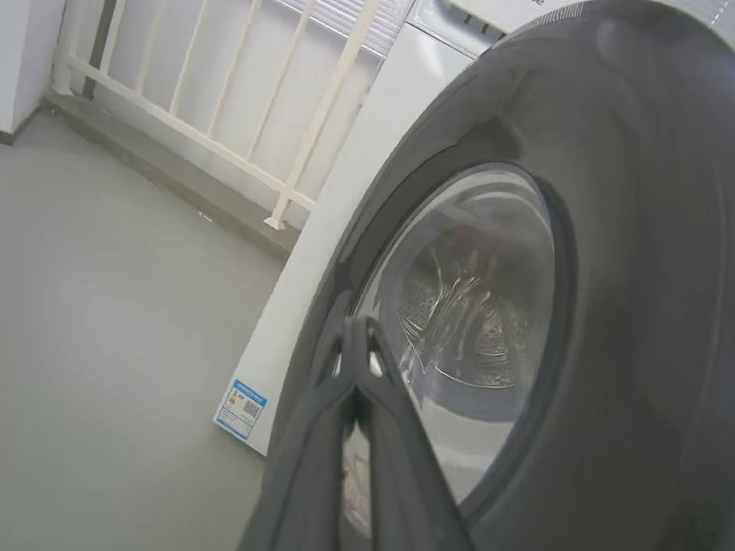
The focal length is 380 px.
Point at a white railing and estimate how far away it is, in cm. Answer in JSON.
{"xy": [226, 93], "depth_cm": 129.3}
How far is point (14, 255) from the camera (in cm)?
77.6
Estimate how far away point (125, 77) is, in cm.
138.1
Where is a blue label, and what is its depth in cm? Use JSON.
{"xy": [240, 409], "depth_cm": 62.6}
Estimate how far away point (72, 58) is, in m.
1.37
